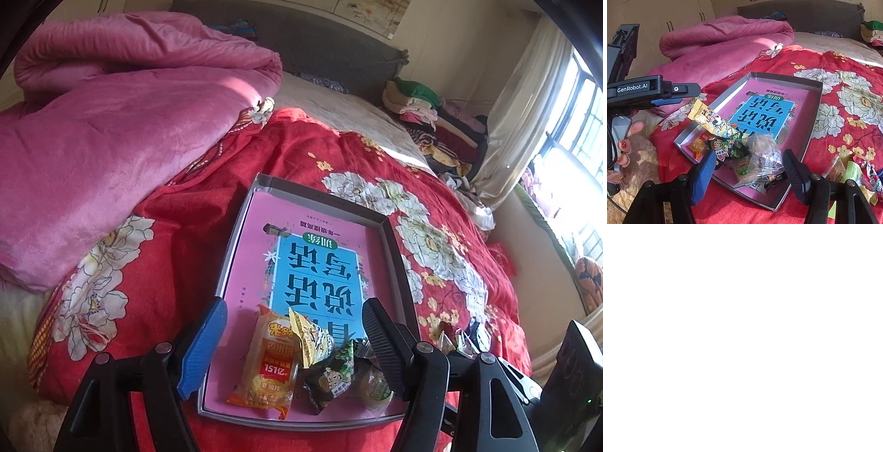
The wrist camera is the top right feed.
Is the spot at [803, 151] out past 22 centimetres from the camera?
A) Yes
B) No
B
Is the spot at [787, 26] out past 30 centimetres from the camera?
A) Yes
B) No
A
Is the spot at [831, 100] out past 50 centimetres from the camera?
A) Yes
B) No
B
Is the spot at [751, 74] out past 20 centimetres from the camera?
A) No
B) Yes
B
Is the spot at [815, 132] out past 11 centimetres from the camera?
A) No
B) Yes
B
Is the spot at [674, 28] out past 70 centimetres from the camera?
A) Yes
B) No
A
